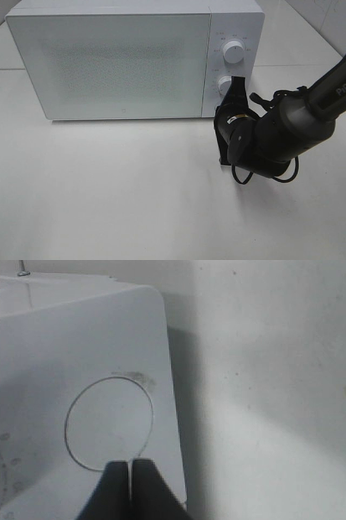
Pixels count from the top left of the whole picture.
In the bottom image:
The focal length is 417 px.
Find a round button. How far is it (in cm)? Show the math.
Position in the image: (109, 421)
Endpoints: (64, 438), (153, 406)
Apparent size = sqrt((153 - 64)**2 + (438 - 406)**2) = 95 px
True size ~ 3.5 cm
Distance = focal length * true size / apparent size = 417 * 3.5 / 95 = 15.4 cm
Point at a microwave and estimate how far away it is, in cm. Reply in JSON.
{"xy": [42, 381], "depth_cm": 13.4}
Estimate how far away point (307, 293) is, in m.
0.113
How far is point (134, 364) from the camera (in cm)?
14.9
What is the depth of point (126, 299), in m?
0.143
